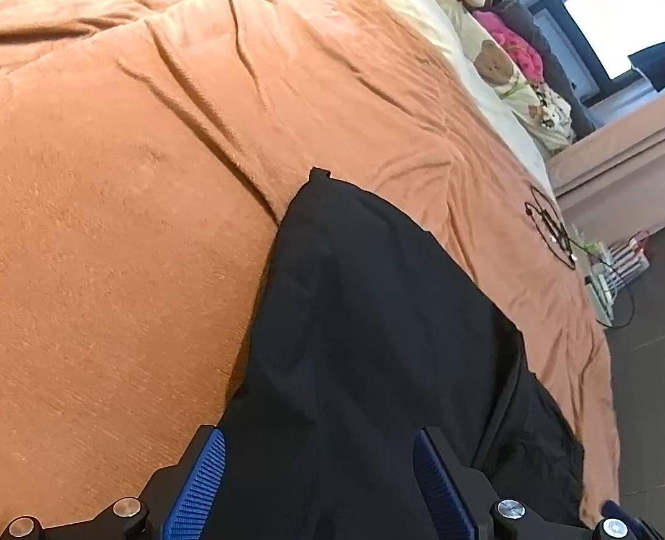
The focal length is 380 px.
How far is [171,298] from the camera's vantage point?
15.7 cm

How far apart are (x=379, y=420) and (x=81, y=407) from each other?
0.13 meters

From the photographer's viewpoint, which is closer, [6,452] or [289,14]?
[6,452]

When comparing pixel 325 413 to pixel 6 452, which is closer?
pixel 6 452

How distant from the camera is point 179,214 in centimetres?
17.9

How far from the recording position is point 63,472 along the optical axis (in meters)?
0.09

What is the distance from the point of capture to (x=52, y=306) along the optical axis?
0.12 meters

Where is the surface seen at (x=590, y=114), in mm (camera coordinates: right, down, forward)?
(1334, -867, 1540)

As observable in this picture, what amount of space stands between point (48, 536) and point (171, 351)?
0.10 meters

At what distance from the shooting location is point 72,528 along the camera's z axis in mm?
54

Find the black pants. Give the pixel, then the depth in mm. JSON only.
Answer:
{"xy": [372, 337], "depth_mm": 181}

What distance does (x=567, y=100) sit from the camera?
1449 millimetres

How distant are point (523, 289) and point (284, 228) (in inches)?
16.82

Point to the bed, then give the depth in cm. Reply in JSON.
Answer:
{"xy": [31, 243], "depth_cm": 12.2}

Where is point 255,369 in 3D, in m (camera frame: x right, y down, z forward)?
(-0.029, 0.037, 0.139)

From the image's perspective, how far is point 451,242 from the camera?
1.267 ft

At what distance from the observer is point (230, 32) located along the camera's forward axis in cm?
29.6

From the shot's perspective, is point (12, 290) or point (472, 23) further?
point (472, 23)

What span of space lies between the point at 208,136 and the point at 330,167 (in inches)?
4.22
